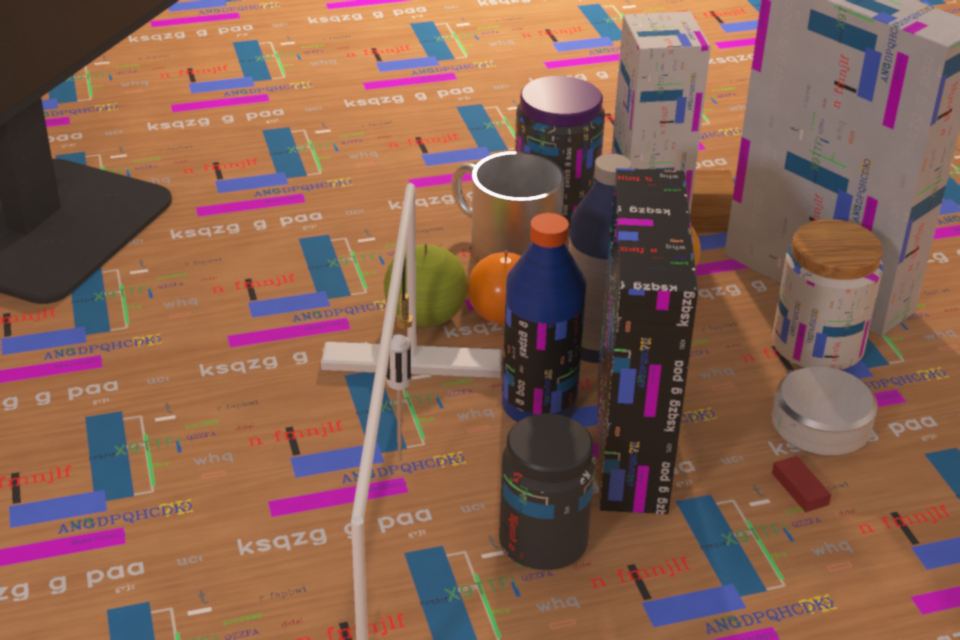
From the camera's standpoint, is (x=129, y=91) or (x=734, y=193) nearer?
(x=734, y=193)

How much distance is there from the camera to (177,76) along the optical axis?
1.766m

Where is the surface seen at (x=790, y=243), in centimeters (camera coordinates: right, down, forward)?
(29.6, -7.3, 141.7)

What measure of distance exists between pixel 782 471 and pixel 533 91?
476 mm

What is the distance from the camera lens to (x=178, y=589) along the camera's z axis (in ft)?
3.656

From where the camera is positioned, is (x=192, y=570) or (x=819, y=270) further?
(x=819, y=270)

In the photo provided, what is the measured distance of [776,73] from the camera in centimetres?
134.4

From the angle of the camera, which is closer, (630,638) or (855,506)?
(630,638)

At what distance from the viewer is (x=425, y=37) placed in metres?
1.862

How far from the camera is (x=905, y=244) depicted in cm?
132.5

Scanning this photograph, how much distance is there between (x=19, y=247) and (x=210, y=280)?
19.5 cm

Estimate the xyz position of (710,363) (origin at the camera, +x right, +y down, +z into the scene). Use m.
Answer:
(0.209, 0.039, 1.346)

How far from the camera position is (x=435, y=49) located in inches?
72.29

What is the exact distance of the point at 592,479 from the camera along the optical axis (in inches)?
43.46

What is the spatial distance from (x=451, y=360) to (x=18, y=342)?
1.298 ft

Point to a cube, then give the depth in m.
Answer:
(711,201), 1.495 m

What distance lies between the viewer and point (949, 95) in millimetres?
1249

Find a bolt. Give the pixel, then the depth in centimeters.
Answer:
[404, 316], 121.6 centimeters

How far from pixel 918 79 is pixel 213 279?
0.674 meters
